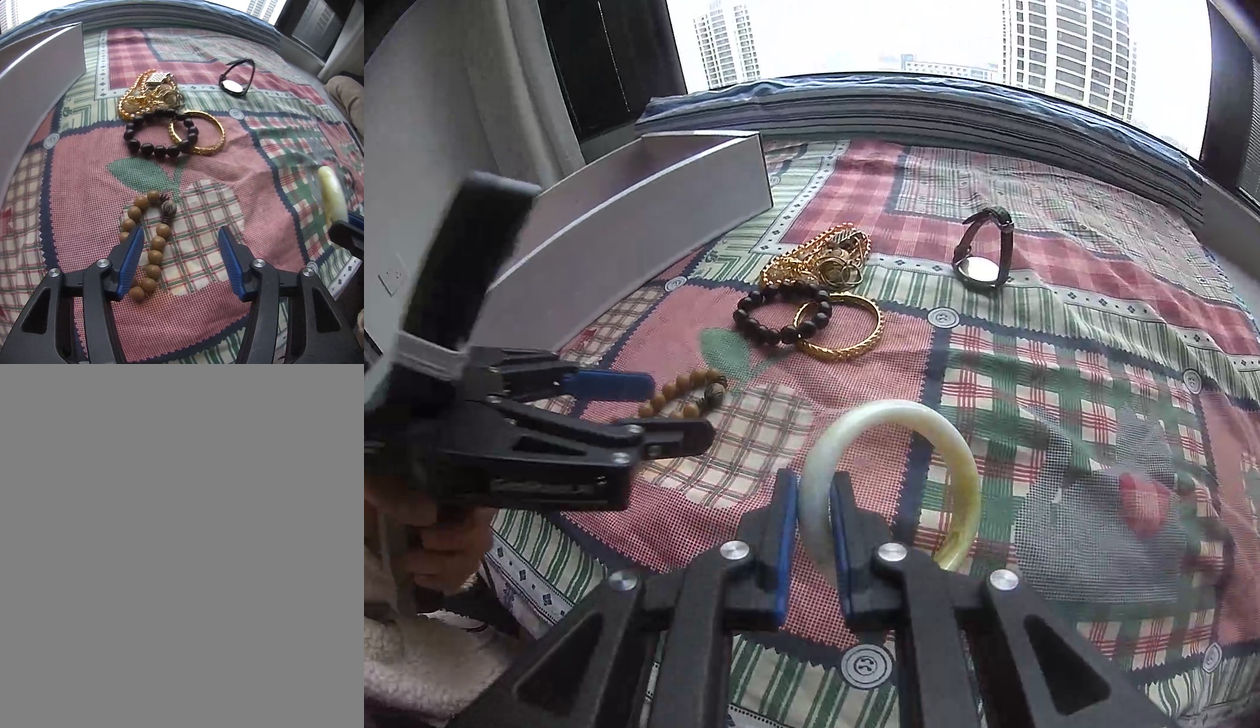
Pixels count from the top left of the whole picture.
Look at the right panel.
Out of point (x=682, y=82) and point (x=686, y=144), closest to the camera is point (x=686, y=144).
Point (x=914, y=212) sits 37.6 cm from the camera.
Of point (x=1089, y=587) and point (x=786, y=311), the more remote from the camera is point (x=786, y=311).
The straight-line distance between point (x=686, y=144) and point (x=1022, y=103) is 53.9 cm.
